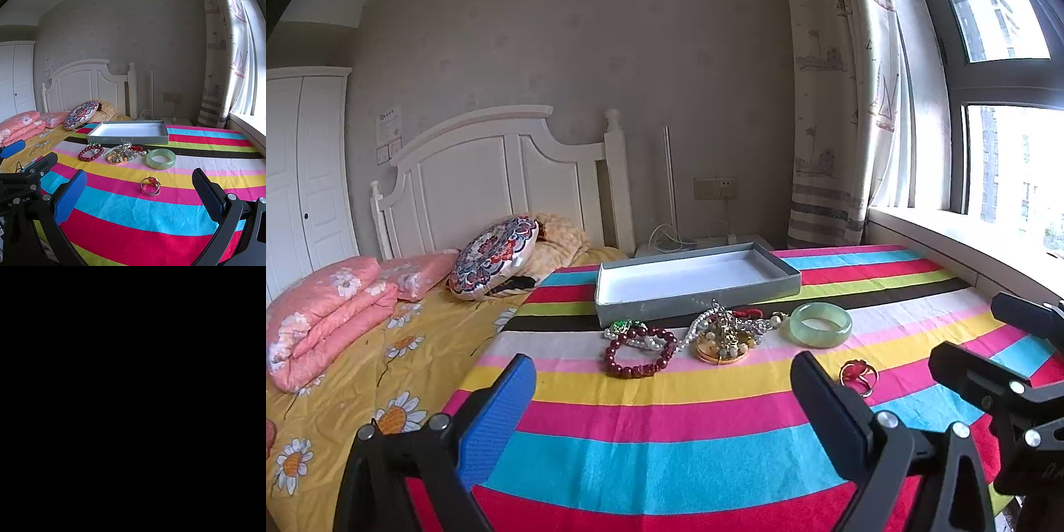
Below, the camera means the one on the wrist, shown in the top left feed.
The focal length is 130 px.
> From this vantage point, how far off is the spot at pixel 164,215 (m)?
approximately 0.177 metres
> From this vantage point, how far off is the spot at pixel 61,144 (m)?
approximately 0.460 metres
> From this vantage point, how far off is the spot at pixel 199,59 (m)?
approximately 0.905 metres
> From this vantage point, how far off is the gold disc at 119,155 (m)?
approximately 0.353 metres
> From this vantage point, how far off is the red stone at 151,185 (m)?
approximately 0.249 metres
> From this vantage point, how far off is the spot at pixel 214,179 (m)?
approximately 0.234 metres
